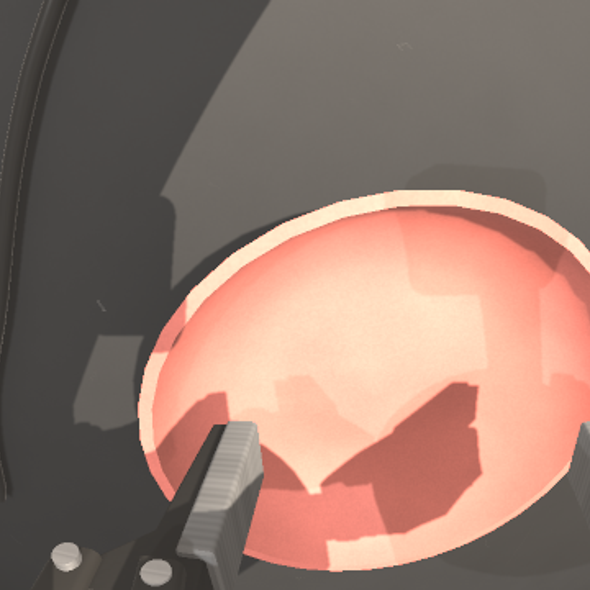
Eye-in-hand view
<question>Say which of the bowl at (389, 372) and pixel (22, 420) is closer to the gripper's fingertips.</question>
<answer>That's the bowl at (389, 372).</answer>
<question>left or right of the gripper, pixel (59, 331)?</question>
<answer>I'm going with left.</answer>
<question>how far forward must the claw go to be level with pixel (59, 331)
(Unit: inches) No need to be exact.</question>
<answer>That'd be 1 inch.</answer>
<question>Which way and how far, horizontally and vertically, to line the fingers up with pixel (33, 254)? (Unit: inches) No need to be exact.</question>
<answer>It needs 4 inches to the left and 1 inch up.</answer>
